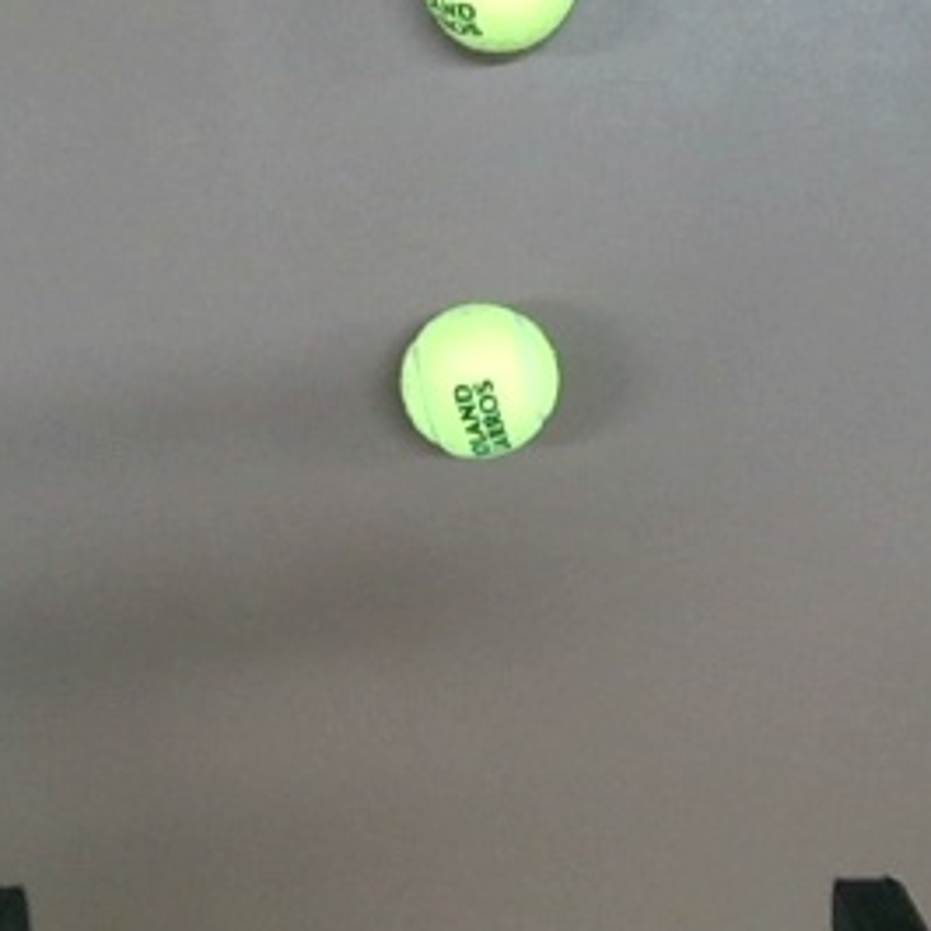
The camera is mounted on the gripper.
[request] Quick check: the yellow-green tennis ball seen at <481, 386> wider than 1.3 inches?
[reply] Yep.
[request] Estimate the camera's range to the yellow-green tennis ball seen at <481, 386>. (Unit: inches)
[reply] Around 22.6 inches.
